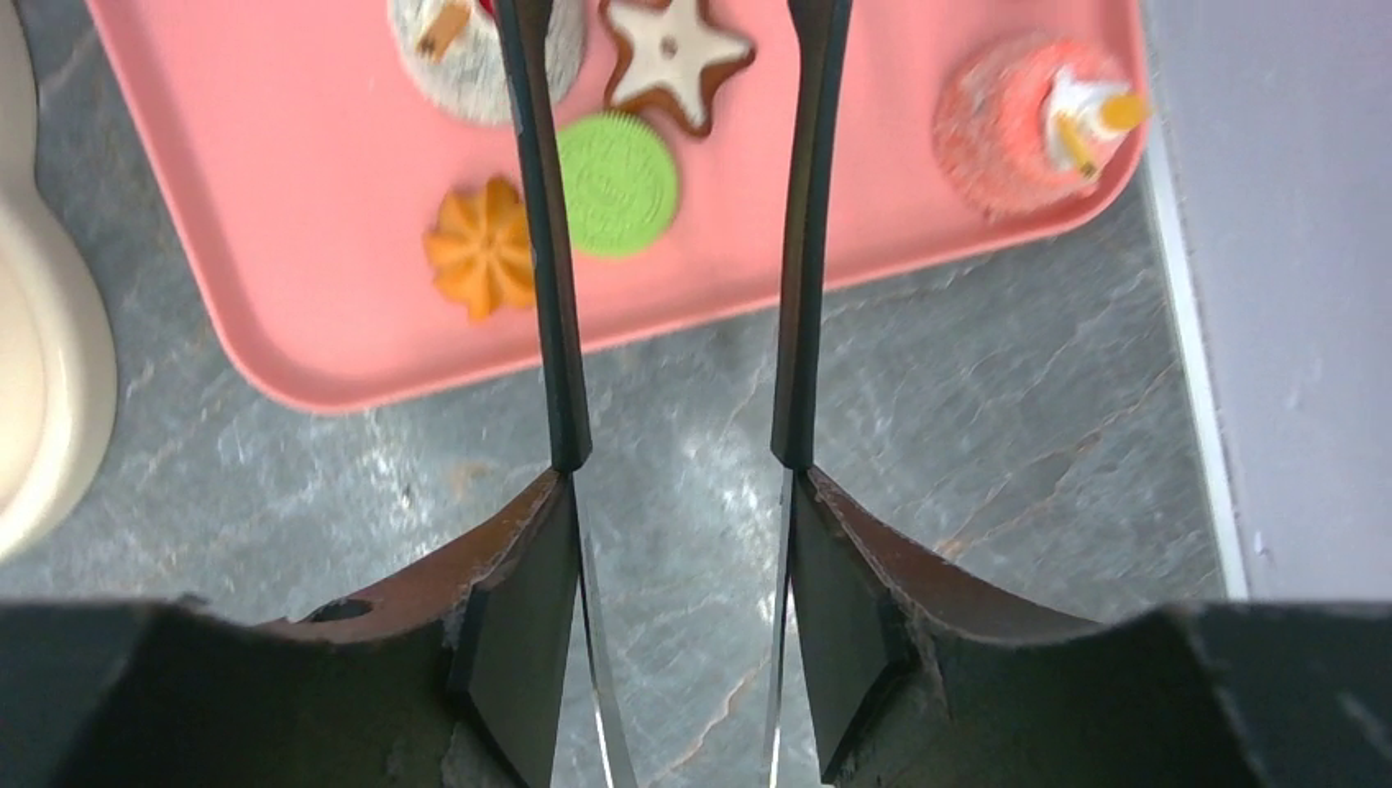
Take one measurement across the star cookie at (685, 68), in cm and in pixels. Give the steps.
True size ≈ 3.9 cm
Edges: (616, 68), (742, 68)
Size in pixels = 742 − 616 = 126 px
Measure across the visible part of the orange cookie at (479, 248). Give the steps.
True size ≈ 3.7 cm
Edges: (465, 195), (496, 309)
Size in pixels = √((496 − 465)² + (309 − 195)²) = 118 px
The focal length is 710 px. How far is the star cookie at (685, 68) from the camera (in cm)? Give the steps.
Distance = focal length × true size / size in pixels = 710 × 3.9 / 126 = 22.0 cm
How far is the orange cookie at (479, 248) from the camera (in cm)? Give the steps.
Distance = focal length × true size / size in pixels = 710 × 3.7 / 118 = 22.3 cm
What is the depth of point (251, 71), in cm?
21.7
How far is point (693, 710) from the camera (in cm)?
27.5
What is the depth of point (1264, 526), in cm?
28.5
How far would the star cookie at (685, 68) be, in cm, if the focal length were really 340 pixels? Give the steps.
Distance = focal length × true size / size in pixels = 340 × 3.9 / 126 = 10.5 cm
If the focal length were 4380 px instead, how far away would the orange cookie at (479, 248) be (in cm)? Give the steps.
Distance = focal length × true size / size in pixels = 4380 × 3.7 / 118 = 137.3 cm
